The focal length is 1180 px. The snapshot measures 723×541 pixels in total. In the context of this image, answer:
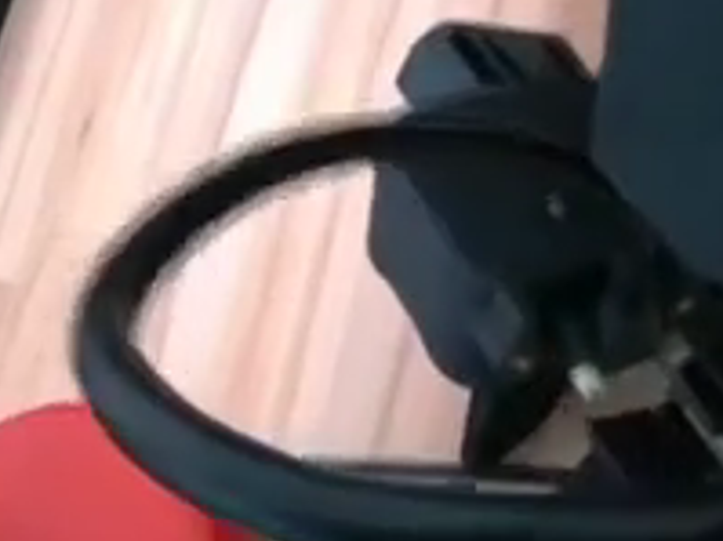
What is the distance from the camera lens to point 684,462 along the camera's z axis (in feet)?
0.78

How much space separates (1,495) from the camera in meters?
0.38

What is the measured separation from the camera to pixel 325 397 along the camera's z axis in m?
0.37

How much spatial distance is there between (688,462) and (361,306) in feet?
0.50

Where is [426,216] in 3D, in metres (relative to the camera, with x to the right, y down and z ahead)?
(0.012, -0.009, 0.210)

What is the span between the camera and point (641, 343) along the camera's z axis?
212mm

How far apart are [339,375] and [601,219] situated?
0.570 feet

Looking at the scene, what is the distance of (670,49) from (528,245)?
0.06 meters

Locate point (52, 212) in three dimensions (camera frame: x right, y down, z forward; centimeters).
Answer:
(-11.3, -2.1, 45.3)

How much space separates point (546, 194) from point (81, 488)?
0.21m

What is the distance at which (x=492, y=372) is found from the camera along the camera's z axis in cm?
20.9

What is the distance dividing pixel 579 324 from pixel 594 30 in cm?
18.2

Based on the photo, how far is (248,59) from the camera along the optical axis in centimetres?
42.9

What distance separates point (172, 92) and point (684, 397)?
0.858ft

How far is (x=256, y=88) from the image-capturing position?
42.2 centimetres

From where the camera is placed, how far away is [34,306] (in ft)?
1.45

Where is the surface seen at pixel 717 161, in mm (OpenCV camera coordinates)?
(46, -14, 149)

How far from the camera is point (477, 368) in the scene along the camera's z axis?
212 mm
